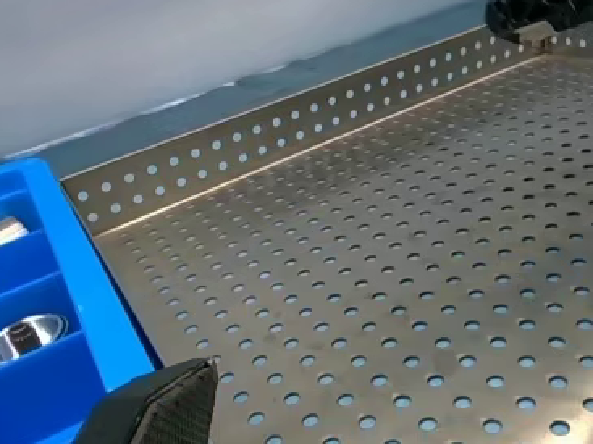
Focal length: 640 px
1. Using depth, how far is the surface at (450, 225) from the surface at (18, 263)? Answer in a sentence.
I'd say 22 centimeters.
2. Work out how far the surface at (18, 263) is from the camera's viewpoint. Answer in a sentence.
The camera is 31 centimeters from the surface at (18, 263).
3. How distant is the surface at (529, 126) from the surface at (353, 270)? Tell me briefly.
~19 centimeters
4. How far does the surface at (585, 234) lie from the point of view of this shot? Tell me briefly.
About 31 centimeters.
